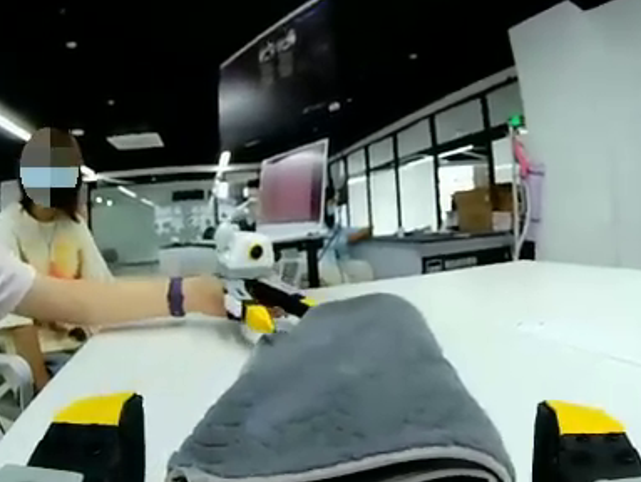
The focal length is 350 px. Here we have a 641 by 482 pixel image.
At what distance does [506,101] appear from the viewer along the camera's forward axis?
10.525 feet

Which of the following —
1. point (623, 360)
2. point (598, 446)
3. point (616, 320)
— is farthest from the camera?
point (616, 320)

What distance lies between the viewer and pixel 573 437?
71mm

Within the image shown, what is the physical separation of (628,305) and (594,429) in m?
0.55

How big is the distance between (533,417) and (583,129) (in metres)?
2.60

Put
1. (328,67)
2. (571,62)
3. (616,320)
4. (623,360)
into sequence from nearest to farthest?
(623,360) → (616,320) → (328,67) → (571,62)

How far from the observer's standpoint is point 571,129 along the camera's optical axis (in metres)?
2.03

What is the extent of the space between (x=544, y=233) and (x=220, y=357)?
8.642 feet

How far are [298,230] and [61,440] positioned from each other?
84.5 cm

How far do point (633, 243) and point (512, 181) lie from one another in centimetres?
106.0

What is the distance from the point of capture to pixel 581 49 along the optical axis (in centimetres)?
181.8

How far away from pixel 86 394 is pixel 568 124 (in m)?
2.88

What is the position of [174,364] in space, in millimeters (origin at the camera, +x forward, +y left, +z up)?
(375, 171, -143)

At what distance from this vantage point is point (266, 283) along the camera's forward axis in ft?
1.70

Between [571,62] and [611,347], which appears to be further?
[571,62]

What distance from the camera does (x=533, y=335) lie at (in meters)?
0.38

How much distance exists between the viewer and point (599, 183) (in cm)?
189.1

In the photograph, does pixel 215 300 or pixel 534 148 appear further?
pixel 534 148

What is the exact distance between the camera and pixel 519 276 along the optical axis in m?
0.79

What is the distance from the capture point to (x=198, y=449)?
14.6 cm

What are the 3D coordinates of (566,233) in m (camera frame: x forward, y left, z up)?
(2.147, -1.784, 0.056)

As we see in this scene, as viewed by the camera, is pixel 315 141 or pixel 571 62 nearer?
pixel 315 141

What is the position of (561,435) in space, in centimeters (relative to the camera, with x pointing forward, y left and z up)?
(7.4, -6.9, -5.6)
